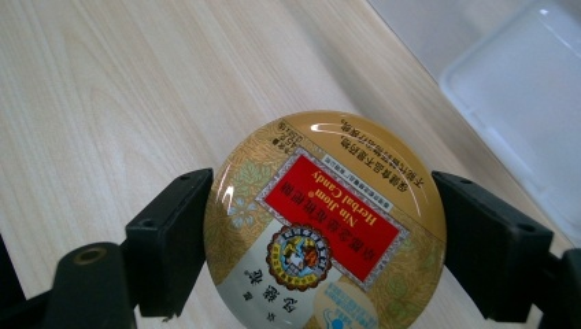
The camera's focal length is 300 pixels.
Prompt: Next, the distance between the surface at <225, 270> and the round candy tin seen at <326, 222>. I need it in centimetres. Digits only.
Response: 3.0

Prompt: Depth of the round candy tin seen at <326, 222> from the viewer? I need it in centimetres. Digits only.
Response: 7.9

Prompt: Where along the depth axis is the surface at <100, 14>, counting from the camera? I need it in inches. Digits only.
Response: 6.9

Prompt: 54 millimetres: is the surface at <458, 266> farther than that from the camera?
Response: yes

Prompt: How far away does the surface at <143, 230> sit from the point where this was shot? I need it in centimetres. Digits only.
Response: 6.2

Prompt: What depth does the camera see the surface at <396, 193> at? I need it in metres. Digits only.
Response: 0.080

